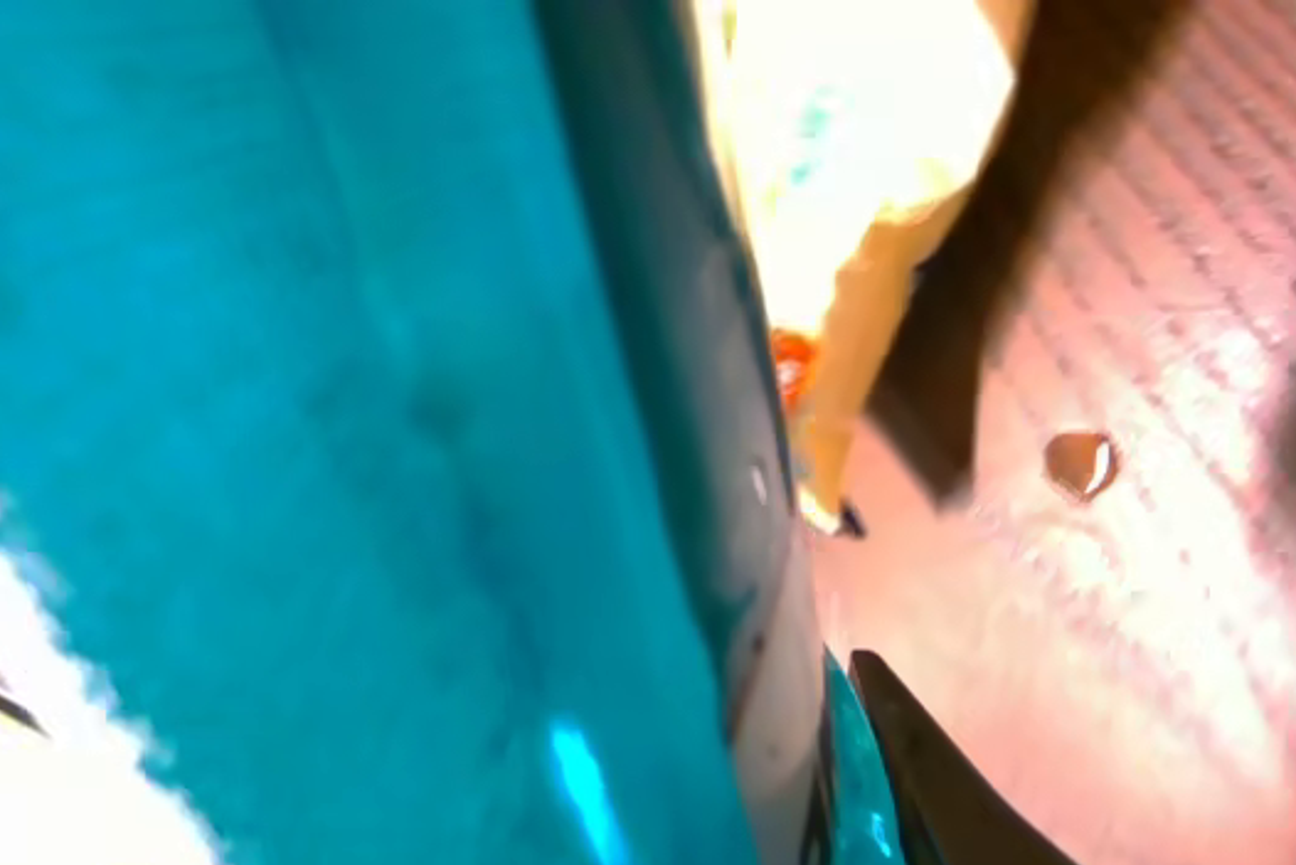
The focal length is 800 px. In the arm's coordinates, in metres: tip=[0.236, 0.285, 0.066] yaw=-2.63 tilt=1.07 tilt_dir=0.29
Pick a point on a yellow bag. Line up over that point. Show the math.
Yellow bag: at (858, 87)
Going straight down, the gripper lands at: (1065, 599)
Error right in the picture ≈ -0.022 m
Error up in the picture ≈ 0.079 m
Picture right, in the arm's axes = (cos(yaw), sin(yaw)) = (cos(-2.63), sin(-2.63)) = (-0.872, -0.490)
Picture up, in the arm's axes = (-sin(yaw), cos(yaw)) = (0.490, -0.872)
Move = error right * picture right + error up * picture up = -0.022 * (-0.872, -0.490) + 0.079 * (0.490, -0.872) = (0.058, -0.058) m
New position = tip + move = (0.236, 0.285) + (0.058, -0.058) = (0.294, 0.227) m
Distance to move = sqrt(0.058^2 + (-0.058)^2) = 0.082 m
Already lined up (within 0.02 m)? 0.082 >= 0.02, so no
